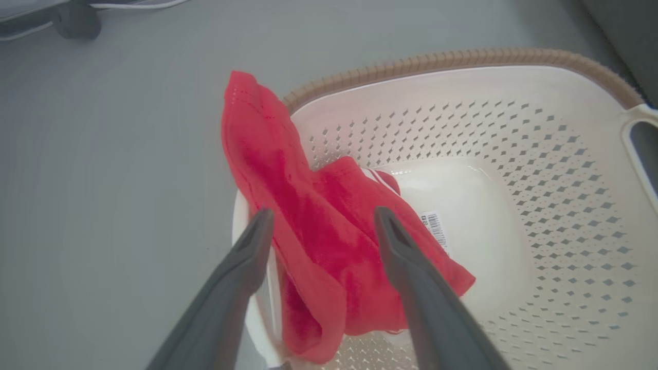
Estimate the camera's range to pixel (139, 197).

around 33.0 centimeters

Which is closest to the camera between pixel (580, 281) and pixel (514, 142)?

pixel (580, 281)

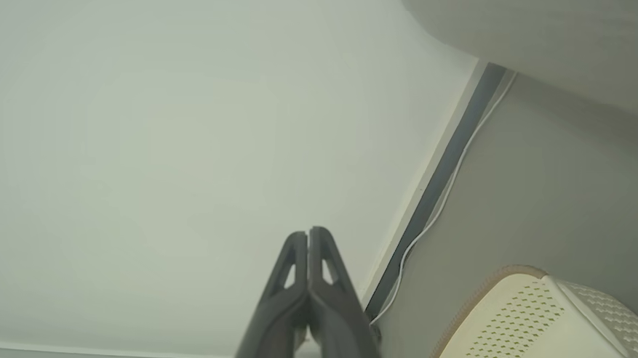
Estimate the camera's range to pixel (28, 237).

around 68.3 centimeters

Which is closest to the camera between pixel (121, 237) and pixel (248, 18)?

pixel (248, 18)

